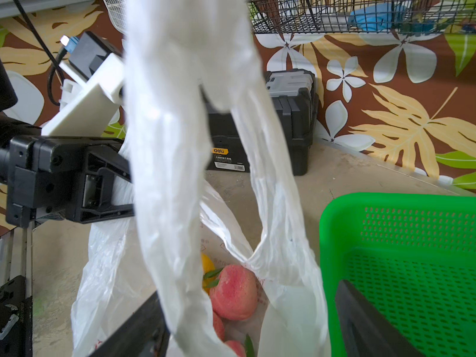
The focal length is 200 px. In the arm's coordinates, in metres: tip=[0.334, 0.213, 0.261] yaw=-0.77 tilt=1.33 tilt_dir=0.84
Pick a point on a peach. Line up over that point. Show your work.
Peach: at (232, 292)
Spot straight below the gripper: below the image
Gap right in the image ≈ -0.062 m
Gap up in the image ≈ 0.075 m
Image right, in the arm's axes = (cos(yaw), sin(yaw)) = (cos(-0.77), sin(-0.77)) = (0.718, -0.696)
Image up, in the arm's axes = (-sin(yaw), cos(yaw)) = (0.696, 0.718)
Move = gap right × image right + gap up × image up = -0.062 × (0.718, -0.696) + 0.075 × (0.696, 0.718) = (0.008, 0.097) m
Target = tip + move = (0.334, 0.213) + (0.008, 0.097) = (0.342, 0.310) m
Length of the move = √(0.008² + 0.097²) = 0.097 m
Already lined up (within 0.02 m)? 0.097 ≥ 0.02, so no
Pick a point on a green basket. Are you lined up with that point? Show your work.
Green basket: at (434, 263)
Spot straight below the gripper: below the image
Gap right in the image ≈ 0.242 m
Gap up in the image ≈ 0.116 m
Image right, in the arm's axes = (cos(yaw), sin(yaw)) = (cos(-0.77), sin(-0.77)) = (0.718, -0.696)
Image up, in the arm's axes = (-sin(yaw), cos(yaw)) = (0.696, 0.718)
Move = gap right × image right + gap up × image up = 0.242 × (0.718, -0.696) + 0.116 × (0.696, 0.718) = (0.254, -0.085) m
Target = tip + move = (0.334, 0.213) + (0.254, -0.085) = (0.588, 0.128) m
Length of the move = √(0.254² + (-0.085)²) = 0.268 m
Lined up (within 0.02 m)? 0.268 ≥ 0.02, so no
